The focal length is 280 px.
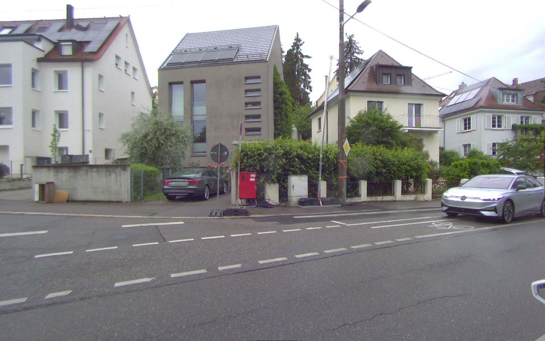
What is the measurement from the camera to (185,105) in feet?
63.0

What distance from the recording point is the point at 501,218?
9.22m

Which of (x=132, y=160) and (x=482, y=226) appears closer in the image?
(x=482, y=226)

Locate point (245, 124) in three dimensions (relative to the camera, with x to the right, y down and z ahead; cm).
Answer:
(-196, -304, 1853)

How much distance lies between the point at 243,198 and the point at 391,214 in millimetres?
5547

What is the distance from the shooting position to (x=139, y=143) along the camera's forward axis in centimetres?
1479

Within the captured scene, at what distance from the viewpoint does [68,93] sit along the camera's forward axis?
71.7ft

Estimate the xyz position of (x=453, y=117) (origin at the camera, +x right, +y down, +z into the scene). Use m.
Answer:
(21.99, -6.46, 34.28)

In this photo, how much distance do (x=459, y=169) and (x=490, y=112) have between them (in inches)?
784

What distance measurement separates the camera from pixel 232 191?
1125cm

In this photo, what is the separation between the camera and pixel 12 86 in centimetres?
2049

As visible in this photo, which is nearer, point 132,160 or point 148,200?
point 148,200

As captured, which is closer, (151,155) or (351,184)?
(351,184)

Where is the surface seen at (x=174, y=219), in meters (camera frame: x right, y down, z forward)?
(-2.82, 1.28, 7.90)

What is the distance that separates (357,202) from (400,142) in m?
8.52

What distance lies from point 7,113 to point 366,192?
31.1 m

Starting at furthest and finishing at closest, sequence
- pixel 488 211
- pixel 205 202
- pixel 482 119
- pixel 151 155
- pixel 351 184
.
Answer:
pixel 482 119 > pixel 151 155 > pixel 351 184 > pixel 205 202 > pixel 488 211

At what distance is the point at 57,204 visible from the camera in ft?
32.4

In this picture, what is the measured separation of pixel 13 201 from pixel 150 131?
6.11m

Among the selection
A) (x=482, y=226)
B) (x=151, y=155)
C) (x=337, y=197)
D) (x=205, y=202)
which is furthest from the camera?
(x=151, y=155)

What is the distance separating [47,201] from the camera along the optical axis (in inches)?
445

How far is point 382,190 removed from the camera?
49.1ft

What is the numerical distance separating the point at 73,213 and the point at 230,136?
11.4 metres
